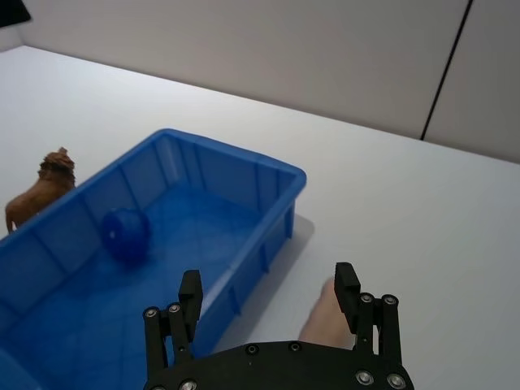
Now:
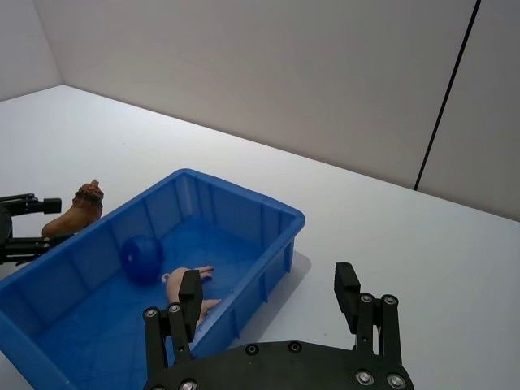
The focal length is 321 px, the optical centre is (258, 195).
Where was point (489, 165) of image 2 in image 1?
[507, 106]
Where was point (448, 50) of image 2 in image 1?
out of view
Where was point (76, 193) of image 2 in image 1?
[42, 164]
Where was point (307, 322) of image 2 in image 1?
[314, 291]
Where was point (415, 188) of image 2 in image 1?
[422, 137]
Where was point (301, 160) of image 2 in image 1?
[295, 114]
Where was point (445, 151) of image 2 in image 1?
[457, 94]
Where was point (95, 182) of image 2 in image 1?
[63, 150]
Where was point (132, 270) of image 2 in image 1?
[113, 248]
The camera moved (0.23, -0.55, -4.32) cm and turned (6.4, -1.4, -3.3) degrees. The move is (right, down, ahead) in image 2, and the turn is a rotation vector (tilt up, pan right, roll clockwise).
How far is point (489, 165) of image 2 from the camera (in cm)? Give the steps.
In image 1: (507, 106)
Lens distortion: small
Without the rotation = (507, 106) rotated by (-6.4, 1.4, 3.3) degrees = (518, 157)
Parallax in x = 518 − 489 = 29 px
Pixels from centre = 518 − 258 = 260 px
Depth = (focal length × move right − pixels from centre × move ahead) / parallax = (321 × 0.23 − 260 × (-4.32)) / 29 = (73.83 − (-1123.2)) / 29 = 1197.03 / 29 = 41.3 cm
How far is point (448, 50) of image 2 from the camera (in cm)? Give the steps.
In image 1: out of view, so can't triangulate
Depth by eye ≈ 37.6 cm
